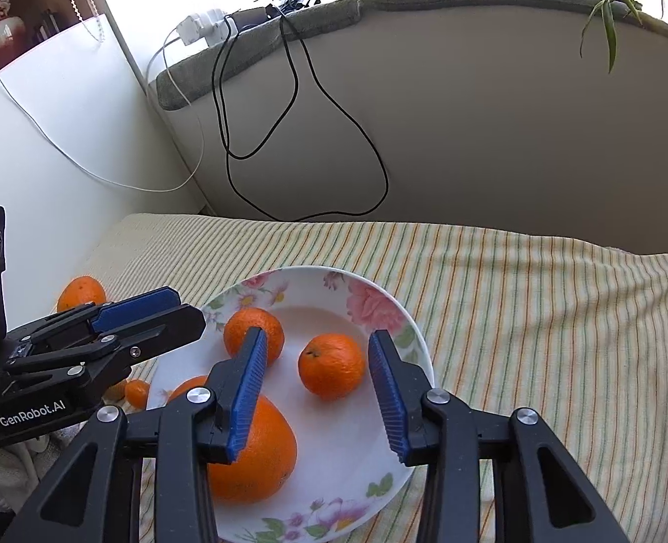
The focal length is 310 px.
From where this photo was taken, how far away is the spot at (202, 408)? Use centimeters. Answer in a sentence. Looking through the camera, the spot at (202, 408) is about 7.1 centimeters away.
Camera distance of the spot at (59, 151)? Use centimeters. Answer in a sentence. The spot at (59, 151) is at a depth of 33.6 centimeters.
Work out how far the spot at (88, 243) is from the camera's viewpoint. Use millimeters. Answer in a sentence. The spot at (88, 243) is at a depth of 424 millimeters.
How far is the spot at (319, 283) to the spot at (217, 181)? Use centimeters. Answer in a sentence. The vector from the spot at (319, 283) to the spot at (217, 181) has a length of 48.4 centimeters.
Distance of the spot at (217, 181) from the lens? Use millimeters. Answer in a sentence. The range from the camera to the spot at (217, 181) is 585 millimeters.
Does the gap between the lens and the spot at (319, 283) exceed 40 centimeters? No.
